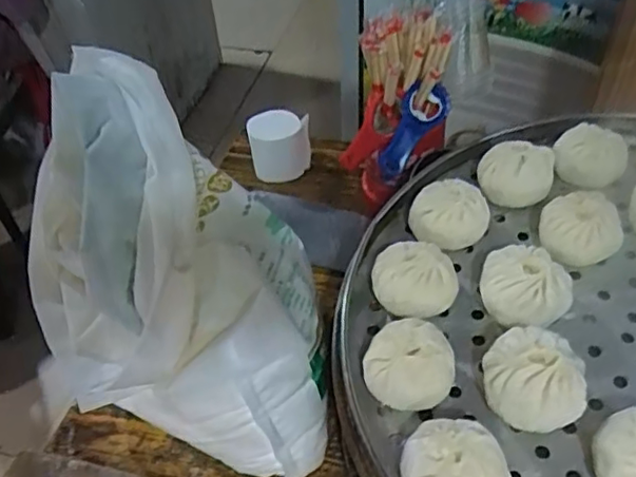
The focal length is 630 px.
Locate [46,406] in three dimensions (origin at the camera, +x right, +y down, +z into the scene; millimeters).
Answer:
(-686, 426, 1594)

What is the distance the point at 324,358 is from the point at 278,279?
0.280 feet

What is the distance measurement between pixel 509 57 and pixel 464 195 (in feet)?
1.866

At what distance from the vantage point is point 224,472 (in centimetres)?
57.7

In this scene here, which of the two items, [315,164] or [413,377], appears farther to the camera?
[315,164]

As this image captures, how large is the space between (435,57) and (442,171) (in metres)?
0.108

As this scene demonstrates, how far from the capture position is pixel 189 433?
544mm

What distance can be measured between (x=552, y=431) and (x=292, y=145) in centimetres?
52.5

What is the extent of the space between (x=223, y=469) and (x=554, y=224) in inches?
14.40

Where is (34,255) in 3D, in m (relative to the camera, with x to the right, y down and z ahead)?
(-0.264, 0.016, 0.587)

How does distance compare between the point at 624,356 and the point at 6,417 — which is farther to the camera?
the point at 6,417

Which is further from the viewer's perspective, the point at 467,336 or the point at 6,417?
the point at 6,417

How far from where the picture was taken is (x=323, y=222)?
79.7 cm

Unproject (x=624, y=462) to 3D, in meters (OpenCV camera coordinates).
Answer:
(0.186, 0.136, 0.378)

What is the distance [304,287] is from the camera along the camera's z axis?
0.577 metres

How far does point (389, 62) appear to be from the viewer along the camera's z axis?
1.993 feet

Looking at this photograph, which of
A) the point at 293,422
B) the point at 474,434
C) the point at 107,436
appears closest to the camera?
the point at 474,434

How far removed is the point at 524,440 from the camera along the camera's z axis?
0.431 m

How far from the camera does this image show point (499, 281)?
0.475 m

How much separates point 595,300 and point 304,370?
0.246 metres

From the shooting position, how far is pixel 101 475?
56.7 centimetres

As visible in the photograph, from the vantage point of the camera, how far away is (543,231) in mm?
520

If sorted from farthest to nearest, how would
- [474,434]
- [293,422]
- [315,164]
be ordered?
[315,164] → [293,422] → [474,434]
